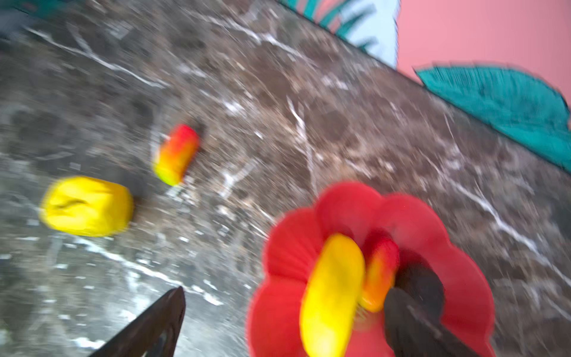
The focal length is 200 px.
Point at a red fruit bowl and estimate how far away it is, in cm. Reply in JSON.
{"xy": [351, 211], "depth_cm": 25.7}
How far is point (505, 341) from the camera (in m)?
0.24
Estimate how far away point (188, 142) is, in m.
0.28
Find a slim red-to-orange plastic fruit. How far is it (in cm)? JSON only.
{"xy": [173, 159], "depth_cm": 26.3}
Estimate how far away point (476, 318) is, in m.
0.21
